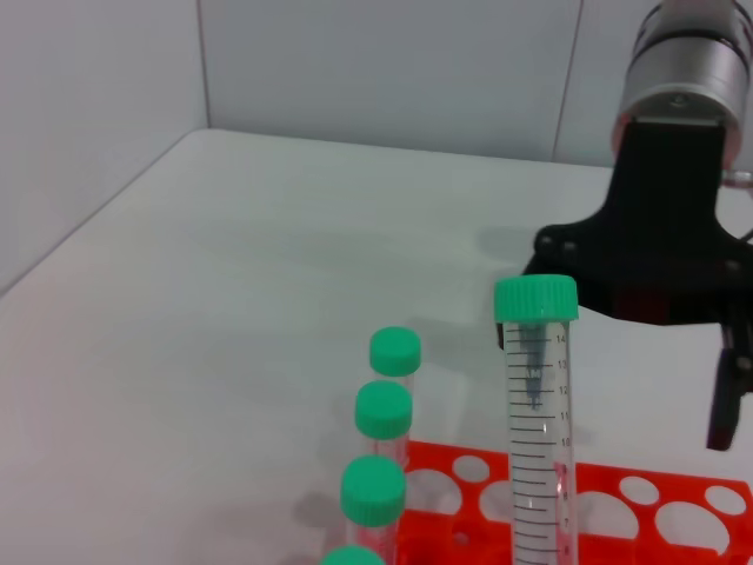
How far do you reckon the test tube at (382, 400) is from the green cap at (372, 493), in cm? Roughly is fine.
4 cm
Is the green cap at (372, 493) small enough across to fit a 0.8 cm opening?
no
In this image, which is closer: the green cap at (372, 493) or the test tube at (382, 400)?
the green cap
